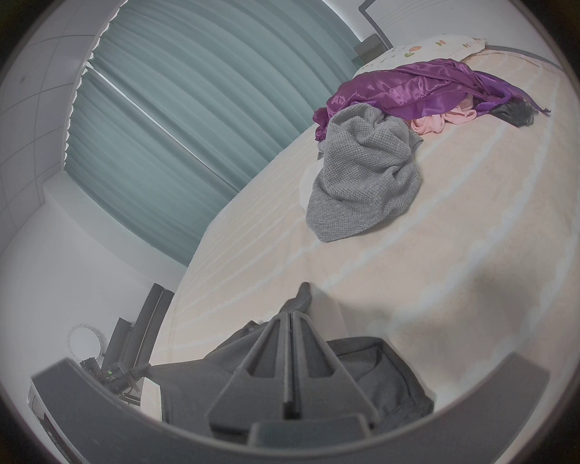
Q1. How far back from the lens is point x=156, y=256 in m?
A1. Approximately 1.94 m.

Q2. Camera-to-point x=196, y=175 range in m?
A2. Approximately 1.37 m.

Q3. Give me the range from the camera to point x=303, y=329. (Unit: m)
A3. Approximately 0.07 m.

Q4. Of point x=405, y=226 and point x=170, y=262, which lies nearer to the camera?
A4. Point x=405, y=226.

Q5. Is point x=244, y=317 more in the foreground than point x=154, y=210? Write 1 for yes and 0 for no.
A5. 1

